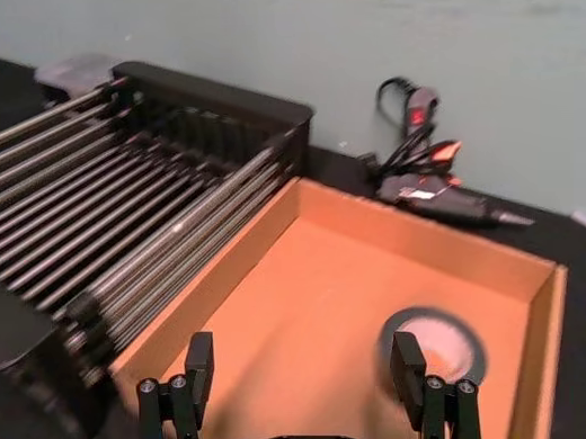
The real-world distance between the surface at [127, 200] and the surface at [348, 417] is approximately two hundred fifty-seven millimetres.
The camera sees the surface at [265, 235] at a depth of three hundred thirty-five millimetres.
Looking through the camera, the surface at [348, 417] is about two hundred forty-seven millimetres away.
